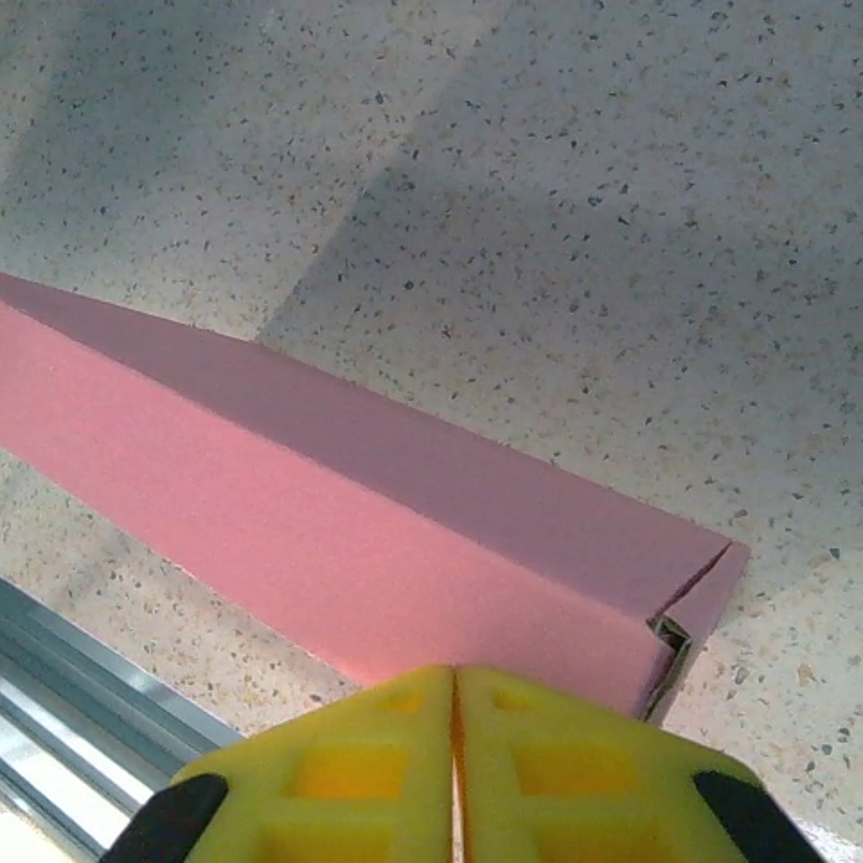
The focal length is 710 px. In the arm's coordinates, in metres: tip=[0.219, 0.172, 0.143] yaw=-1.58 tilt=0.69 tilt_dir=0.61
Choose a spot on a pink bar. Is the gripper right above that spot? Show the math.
Pink bar: pixel (391, 538)
Spot straight below the gripper: (649, 585)
Error right in the image ~ -0.011 m
Error up in the image ~ 0.021 m
Image right, in the arm's axes = (cos(yaw), sin(yaw)) = (cos(-1.58), sin(-1.58)) = (-0.009, -1.000)
Image up, in the arm's axes = (-sin(yaw), cos(yaw)) = (1.000, -0.009)
Move = error right * image right + error up * image up = -0.011 * (-0.009, -1.000) + 0.021 * (1.000, -0.009) = (0.021, 0.011) m
Target = tip + move = (0.219, 0.172) + (0.021, 0.011) = (0.240, 0.183) m
Length of the move = sqrt(0.021**2 + 0.011**2) = 0.024 m
Lined up (within 0.02 m)? 0.024 >= 0.02, so no
